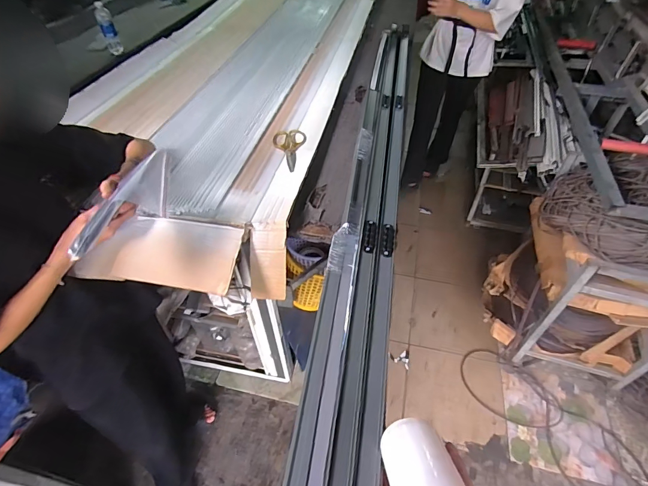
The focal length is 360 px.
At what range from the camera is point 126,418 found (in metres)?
0.955

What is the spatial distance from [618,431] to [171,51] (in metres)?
2.373

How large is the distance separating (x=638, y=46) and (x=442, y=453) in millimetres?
2013

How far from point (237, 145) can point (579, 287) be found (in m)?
1.144

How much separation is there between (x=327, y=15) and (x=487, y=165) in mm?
1093

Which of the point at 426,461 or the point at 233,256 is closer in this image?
the point at 426,461

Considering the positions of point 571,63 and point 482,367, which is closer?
point 482,367

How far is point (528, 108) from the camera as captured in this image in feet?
5.906

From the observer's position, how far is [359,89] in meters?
1.188

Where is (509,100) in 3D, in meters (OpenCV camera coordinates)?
(0.999, -0.768, 1.941)

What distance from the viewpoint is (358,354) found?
49.8cm

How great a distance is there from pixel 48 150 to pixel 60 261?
0.220 metres

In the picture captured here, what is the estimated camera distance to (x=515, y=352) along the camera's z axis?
152.6 centimetres

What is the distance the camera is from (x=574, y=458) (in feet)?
4.520

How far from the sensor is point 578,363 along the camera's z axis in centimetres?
141.9

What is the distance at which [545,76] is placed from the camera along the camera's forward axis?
72.96 inches

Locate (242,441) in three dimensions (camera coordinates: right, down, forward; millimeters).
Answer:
(-325, 789, 1435)

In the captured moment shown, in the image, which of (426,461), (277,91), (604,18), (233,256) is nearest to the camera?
(426,461)

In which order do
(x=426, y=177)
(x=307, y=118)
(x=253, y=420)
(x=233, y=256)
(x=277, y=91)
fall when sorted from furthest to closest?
(x=426, y=177), (x=253, y=420), (x=277, y=91), (x=307, y=118), (x=233, y=256)

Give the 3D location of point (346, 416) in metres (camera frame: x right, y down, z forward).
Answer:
(0.027, 0.212, 0.440)

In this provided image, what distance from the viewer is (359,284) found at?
58.1 centimetres

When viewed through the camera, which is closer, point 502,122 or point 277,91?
point 277,91

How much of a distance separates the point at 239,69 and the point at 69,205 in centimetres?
89.5
